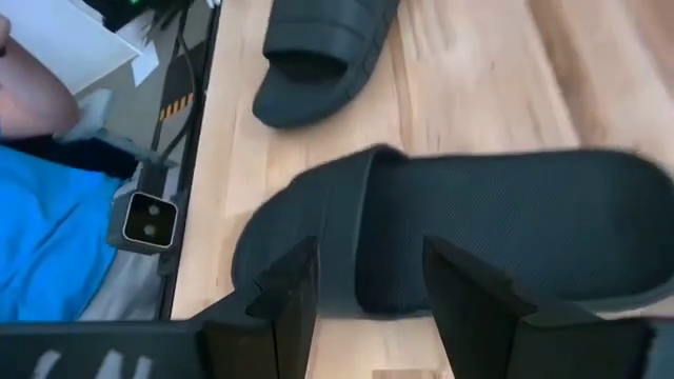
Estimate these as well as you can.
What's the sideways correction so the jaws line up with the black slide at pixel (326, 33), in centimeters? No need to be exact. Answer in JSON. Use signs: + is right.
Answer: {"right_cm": -2}
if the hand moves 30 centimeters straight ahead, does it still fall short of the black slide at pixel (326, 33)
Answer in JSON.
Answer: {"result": false}
